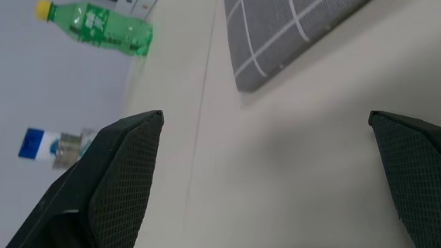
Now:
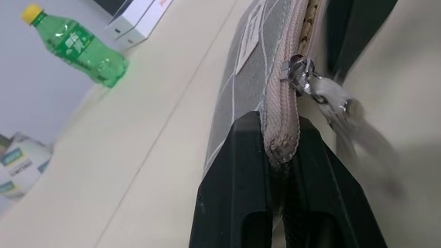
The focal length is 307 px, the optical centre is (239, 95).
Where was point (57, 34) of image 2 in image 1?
[75, 20]
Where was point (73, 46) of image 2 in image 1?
[94, 26]
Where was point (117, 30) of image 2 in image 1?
[128, 0]
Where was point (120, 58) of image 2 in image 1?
[142, 24]
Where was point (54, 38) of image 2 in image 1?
[74, 24]
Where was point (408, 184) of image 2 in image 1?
out of view
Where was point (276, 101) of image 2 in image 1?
moved
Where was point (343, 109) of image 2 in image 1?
moved
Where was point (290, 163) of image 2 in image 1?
on the gripper
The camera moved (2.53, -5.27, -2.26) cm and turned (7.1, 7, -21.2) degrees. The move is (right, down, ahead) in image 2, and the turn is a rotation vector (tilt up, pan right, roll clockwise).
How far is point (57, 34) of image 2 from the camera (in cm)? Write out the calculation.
Same point in image 1: (75, 20)
Lens distortion: small
With the camera's turn undone = (75, 20) rotated by (-7.1, -7, 21.2) degrees = (65, -8)
Parallax in y = -8 - 34 = -42 px
Pixels from centre = -8 - 95 = -103 px
Depth = (focal length × move down - pixels from centre × move ahead) / parallax = (307 × (-5.27) - (-103) × (-2.26)) / (-42) = (-1617.89 - 232.78) / (-42) = -1850.67 / (-42) = 44.1 cm
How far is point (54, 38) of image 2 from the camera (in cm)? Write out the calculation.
Same point in image 1: (74, 24)
Lens distortion: small
With the camera's turn undone = (74, 24) rotated by (-7.1, -7, 21.2) degrees = (62, -4)
Parallax in y = -4 - 38 = -42 px
Pixels from centre = -4 - 95 = -99 px
Depth = (focal length × move down - pixels from centre × move ahead) / parallax = (307 × (-5.27) - (-99) × (-2.26)) / (-42) = (-1617.89 - 223.74) / (-42) = -1841.63 / (-42) = 43.8 cm
